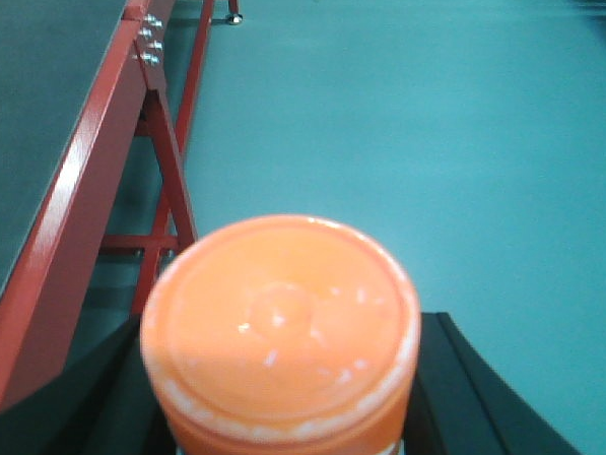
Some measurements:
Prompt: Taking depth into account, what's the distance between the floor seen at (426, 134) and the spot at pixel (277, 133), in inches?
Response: 21

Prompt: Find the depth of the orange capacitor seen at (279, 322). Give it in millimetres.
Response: 95

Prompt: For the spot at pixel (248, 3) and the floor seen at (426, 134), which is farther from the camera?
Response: spot at pixel (248, 3)

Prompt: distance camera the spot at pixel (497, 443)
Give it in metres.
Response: 0.08

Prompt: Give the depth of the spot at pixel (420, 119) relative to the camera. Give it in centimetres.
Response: 182

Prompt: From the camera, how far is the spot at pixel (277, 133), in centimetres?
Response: 176

